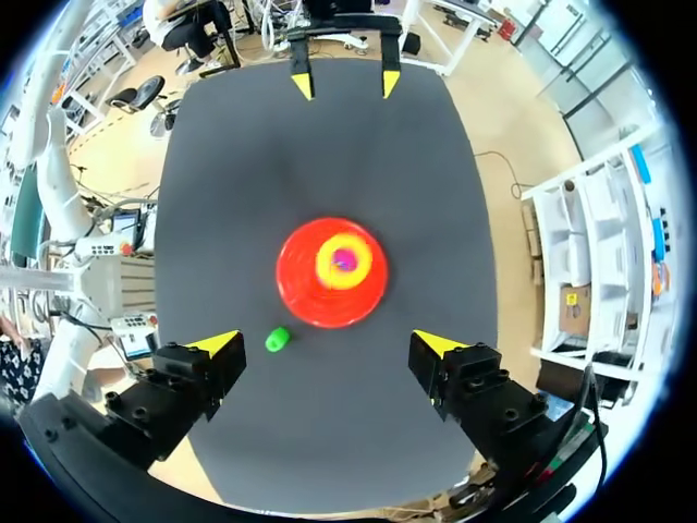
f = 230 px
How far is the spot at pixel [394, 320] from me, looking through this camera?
14.1 inches.
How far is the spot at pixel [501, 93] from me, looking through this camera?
48.3 inches.
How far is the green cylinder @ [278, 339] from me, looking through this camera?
12.0 inches.
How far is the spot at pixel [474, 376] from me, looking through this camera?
2.3 inches.
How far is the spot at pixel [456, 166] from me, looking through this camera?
15.4 inches.
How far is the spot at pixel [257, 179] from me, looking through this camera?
14.9 inches.
